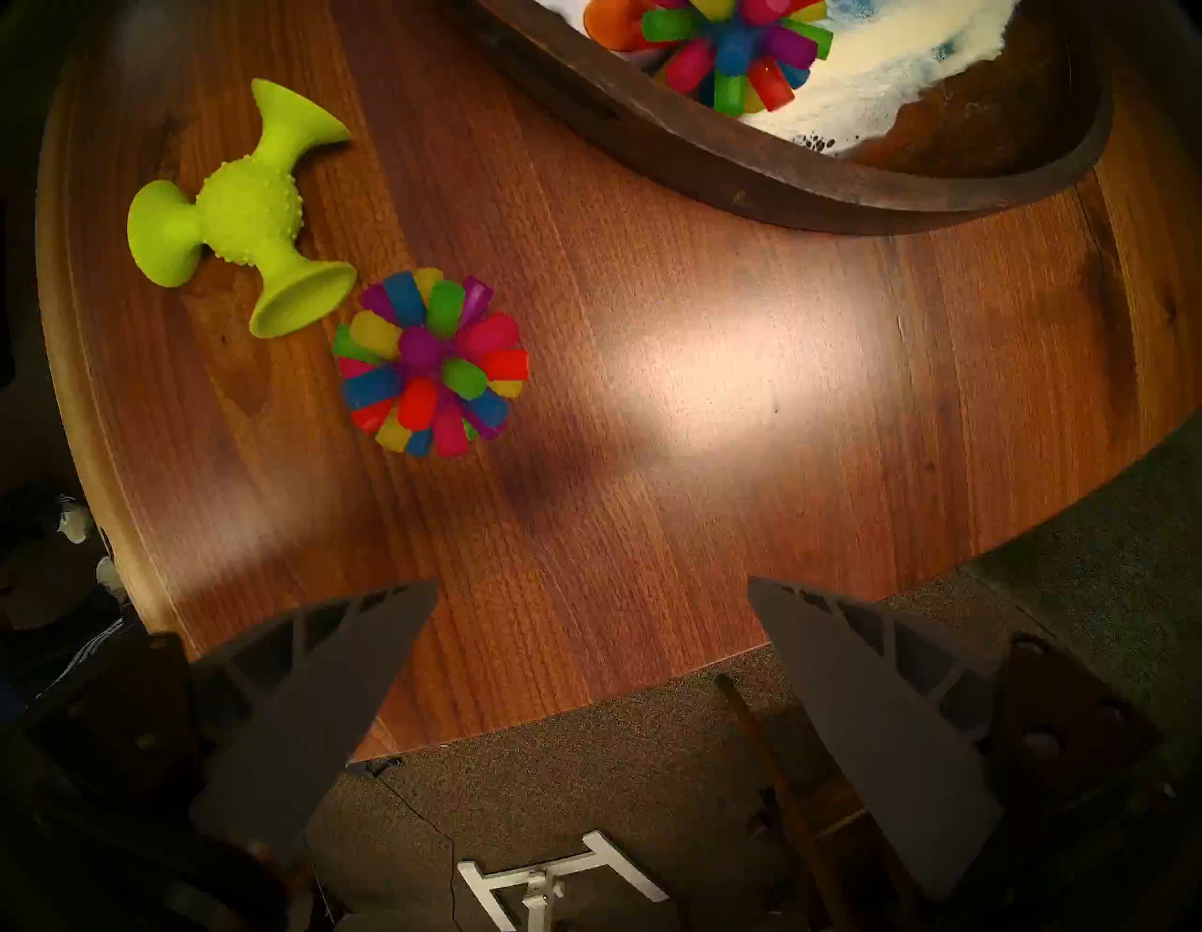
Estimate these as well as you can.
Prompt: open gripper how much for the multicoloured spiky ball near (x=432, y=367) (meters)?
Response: 0.066m wide.

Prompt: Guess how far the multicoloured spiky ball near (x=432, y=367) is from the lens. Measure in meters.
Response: I'd estimate 0.156m.

